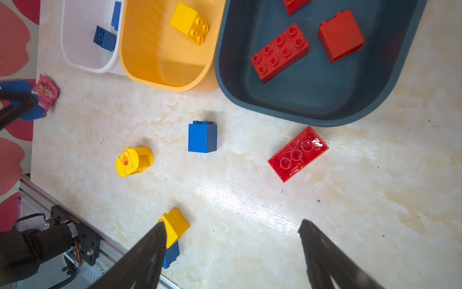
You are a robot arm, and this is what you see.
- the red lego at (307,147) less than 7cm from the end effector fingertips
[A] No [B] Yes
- [A] No
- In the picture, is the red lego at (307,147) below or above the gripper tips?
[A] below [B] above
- [B] above
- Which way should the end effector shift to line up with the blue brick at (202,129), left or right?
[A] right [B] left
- [B] left
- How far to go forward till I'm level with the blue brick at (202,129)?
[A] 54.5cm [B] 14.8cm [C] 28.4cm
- [B] 14.8cm
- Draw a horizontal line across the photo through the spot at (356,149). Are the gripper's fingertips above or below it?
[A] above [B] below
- [B] below
